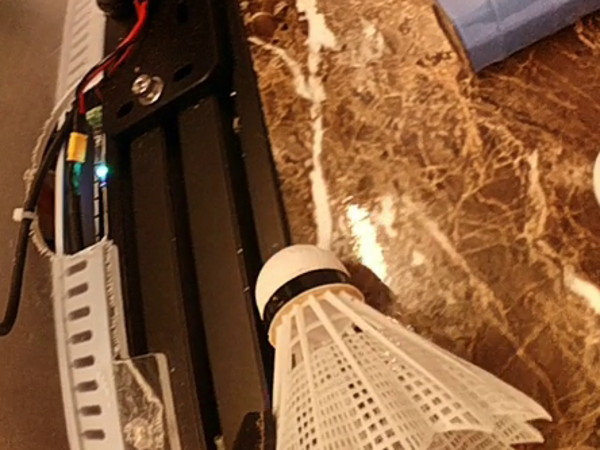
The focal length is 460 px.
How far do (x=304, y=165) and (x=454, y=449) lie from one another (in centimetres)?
9.8

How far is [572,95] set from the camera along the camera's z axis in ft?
0.374

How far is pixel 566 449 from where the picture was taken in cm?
9.7

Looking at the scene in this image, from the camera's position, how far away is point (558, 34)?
118 mm

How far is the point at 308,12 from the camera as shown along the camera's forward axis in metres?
0.166

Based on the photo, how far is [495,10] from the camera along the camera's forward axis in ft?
0.353

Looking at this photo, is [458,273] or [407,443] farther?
[458,273]

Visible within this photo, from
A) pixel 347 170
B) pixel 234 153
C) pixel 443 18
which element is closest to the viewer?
pixel 443 18

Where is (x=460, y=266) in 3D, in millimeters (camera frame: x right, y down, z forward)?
(44, 12, 122)

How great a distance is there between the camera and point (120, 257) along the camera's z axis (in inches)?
7.22

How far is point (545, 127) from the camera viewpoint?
0.383 feet

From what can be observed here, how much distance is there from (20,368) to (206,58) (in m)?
0.184

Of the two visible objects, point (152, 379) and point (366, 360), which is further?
point (152, 379)

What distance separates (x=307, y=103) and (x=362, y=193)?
40mm

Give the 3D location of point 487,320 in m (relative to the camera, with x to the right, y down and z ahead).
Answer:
(0.050, 0.026, 0.115)

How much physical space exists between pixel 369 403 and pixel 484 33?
9.6 centimetres

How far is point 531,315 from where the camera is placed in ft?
0.360

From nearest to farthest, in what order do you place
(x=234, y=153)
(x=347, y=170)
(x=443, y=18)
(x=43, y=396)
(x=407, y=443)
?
(x=407, y=443) → (x=443, y=18) → (x=347, y=170) → (x=234, y=153) → (x=43, y=396)

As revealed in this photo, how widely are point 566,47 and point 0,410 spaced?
0.310 meters

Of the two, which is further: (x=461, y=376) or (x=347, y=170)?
(x=347, y=170)

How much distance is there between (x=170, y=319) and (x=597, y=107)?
157 millimetres

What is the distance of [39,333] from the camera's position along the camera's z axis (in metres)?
0.203

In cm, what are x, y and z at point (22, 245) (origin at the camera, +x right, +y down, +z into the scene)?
(-14.6, 1.3, 21.4)
